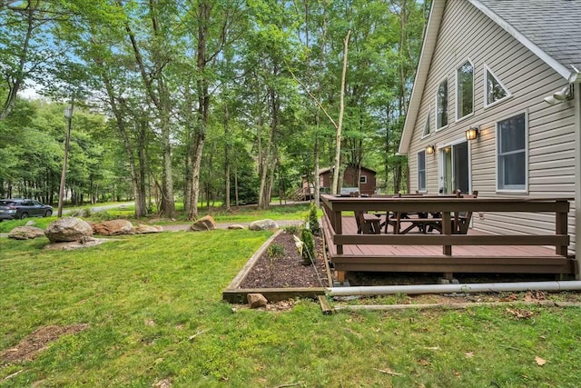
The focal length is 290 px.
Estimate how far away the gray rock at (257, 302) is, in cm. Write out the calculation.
Opposite edges: (247, 300), (267, 300)
True size ≈ 23.5 cm
Size in the image = 267 - 247 = 20 px
Depth = focal length · true size / size in the image = 290 · 23.5 / 20 = 340.8 cm
